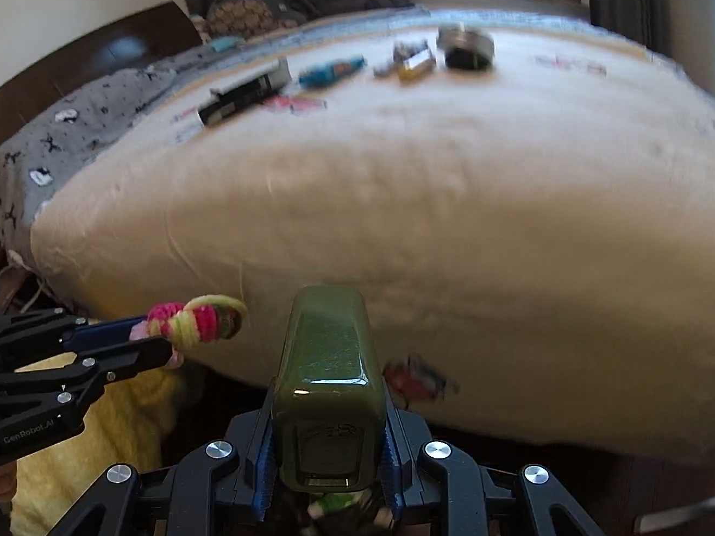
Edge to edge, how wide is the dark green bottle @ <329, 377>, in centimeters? 2.9 cm
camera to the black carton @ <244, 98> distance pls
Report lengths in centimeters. 31.8 cm
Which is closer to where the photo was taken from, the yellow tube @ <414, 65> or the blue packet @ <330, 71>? The yellow tube
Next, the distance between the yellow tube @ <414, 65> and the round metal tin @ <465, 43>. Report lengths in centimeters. 6.6 cm
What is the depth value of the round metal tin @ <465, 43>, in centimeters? 24.1 cm
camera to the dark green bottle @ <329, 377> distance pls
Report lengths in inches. 3.5 in
